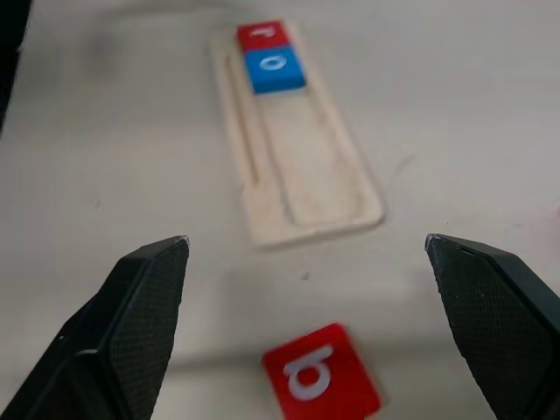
| point (547, 310)/the red block @ (320, 375) closer to camera | point (547, 310) |
| point (216, 112) range from camera | 18.6 cm |
| point (302, 155) compared to point (231, 30), nearer | point (302, 155) |
